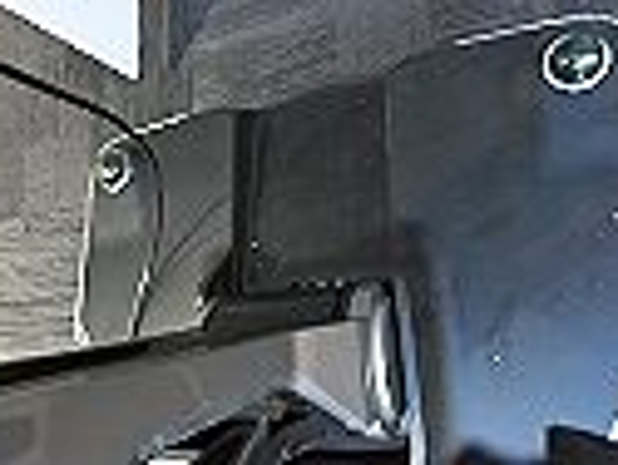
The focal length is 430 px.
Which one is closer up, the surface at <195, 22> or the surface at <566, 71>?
The surface at <566, 71>.
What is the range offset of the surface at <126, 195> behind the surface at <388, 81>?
114 mm.
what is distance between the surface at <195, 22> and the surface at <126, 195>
275 mm.
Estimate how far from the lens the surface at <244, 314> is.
375 mm.
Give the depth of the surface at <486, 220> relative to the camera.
387 mm.
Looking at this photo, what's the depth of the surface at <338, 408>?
279 mm.
